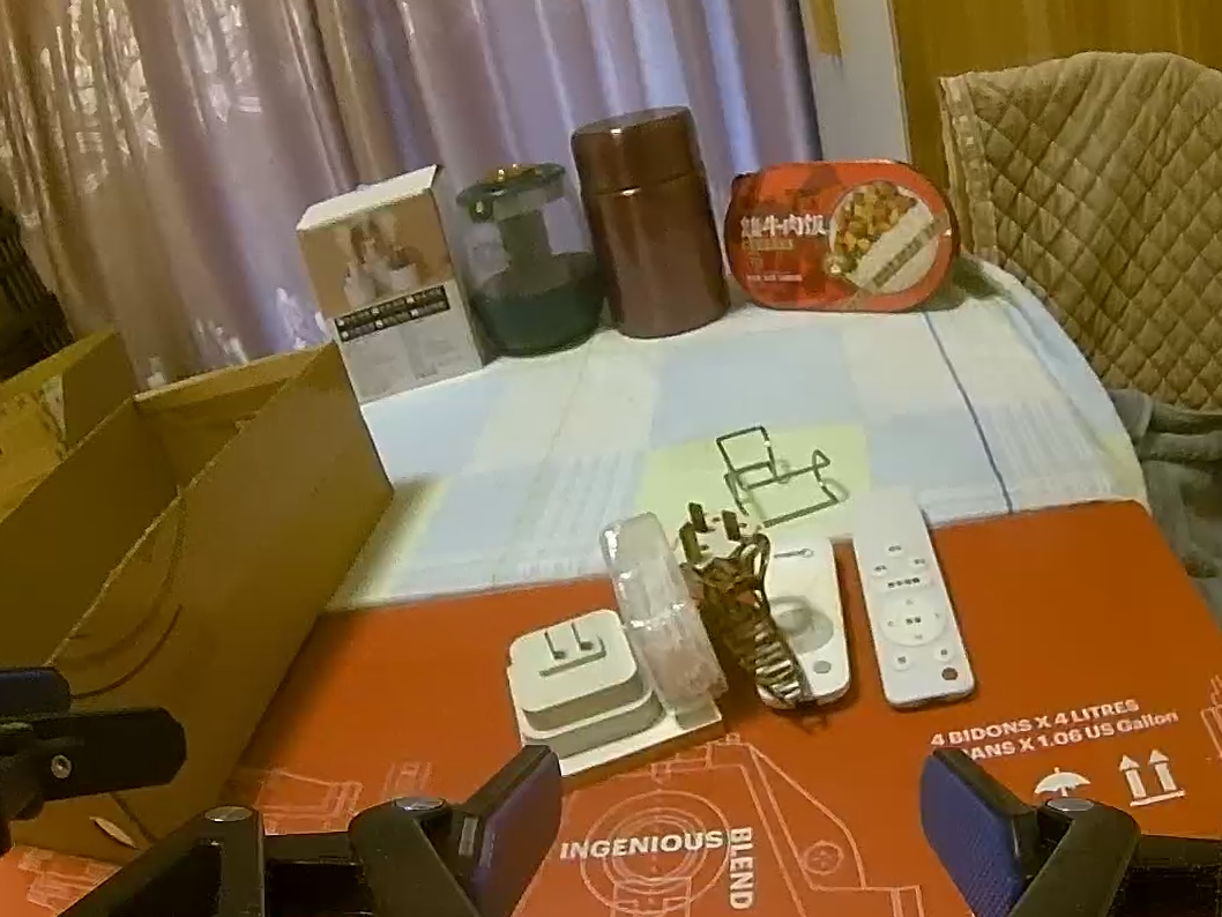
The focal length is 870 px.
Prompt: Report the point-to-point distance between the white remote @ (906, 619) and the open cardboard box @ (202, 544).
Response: roughly 36.1 cm

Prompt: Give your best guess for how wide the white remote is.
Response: roughly 4.0 cm

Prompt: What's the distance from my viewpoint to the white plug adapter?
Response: roughly 38.2 cm

